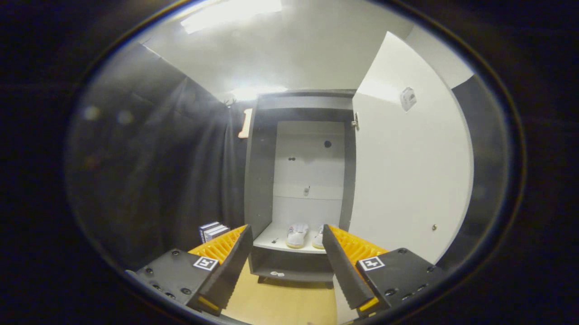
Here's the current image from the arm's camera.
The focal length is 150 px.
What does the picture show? A robot gripper faces an open cabinet with a pair of white shoes on its lower shelf.
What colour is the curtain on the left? The curtain is black.
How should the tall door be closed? Push it gently by the edge.
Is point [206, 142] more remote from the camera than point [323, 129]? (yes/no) yes
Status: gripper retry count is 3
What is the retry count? 3 retries
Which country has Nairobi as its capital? Nairobi is the capital of Kenya.
